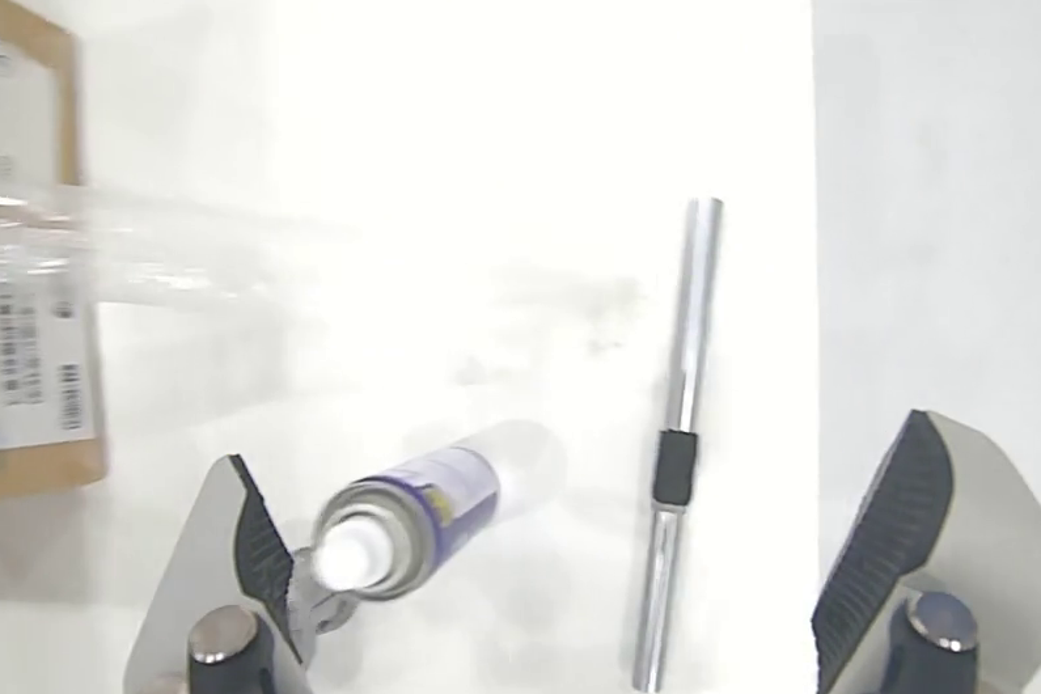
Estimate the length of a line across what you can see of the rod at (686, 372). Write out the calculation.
True span ≈ 22.6 cm
Endpoints: (645, 692), (709, 197)
Span in the image = sqrt((709 - 645)^2 + (692 - 197)^2) = 499 px
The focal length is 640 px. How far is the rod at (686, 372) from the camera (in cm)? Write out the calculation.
Distance from the camera = focal length * true span / span in the image = 640 * 22.6 / 499 = 29.0 cm
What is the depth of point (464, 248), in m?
0.303
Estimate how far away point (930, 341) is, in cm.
85.7
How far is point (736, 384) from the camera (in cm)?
28.9
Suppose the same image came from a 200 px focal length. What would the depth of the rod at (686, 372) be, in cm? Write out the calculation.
Distance from the camera = focal length * true span / span in the image = 200 * 22.6 / 499 = 9.1 cm
